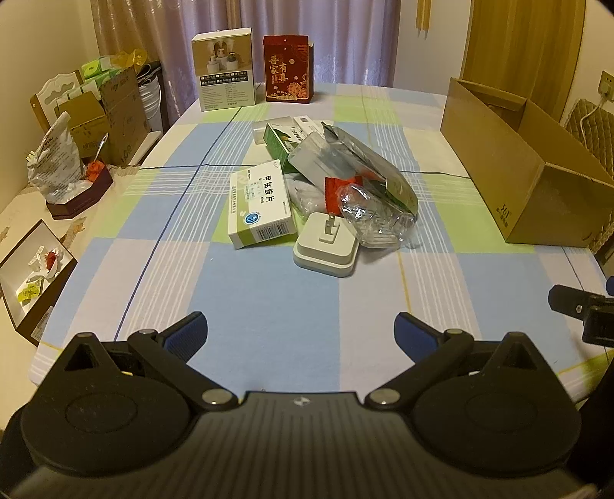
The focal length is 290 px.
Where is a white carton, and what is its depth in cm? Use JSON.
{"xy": [259, 210], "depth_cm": 31.2}
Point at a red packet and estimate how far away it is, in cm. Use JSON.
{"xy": [288, 54], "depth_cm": 52.4}
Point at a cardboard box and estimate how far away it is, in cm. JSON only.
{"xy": [544, 189], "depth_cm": 24.5}
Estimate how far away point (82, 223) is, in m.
0.753
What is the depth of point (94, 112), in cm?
82.7
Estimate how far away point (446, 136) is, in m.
0.504
